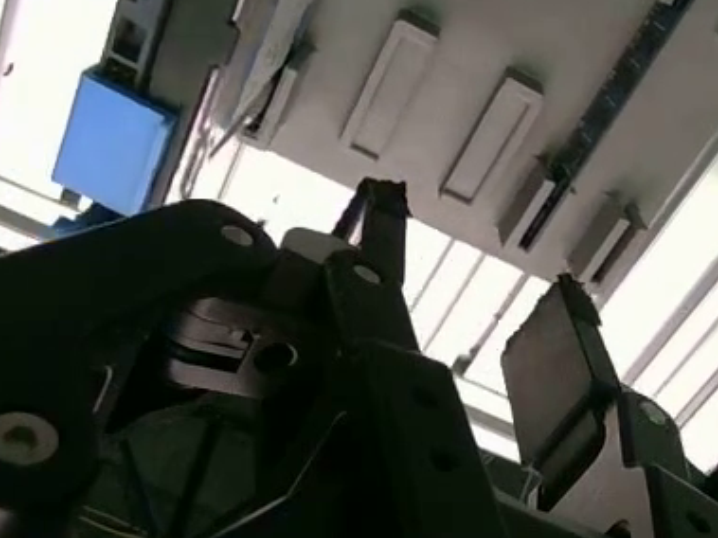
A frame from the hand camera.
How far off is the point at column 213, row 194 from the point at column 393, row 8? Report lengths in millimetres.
I get 117 mm.
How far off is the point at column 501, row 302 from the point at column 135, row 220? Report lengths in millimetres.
I get 277 mm.
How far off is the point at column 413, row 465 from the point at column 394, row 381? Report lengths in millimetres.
I get 14 mm.
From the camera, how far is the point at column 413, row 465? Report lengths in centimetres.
It's roughly 7.6 cm from the lens.
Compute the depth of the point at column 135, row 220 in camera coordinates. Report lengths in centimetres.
10.1 cm.
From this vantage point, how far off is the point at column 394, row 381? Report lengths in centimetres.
8.7 cm.
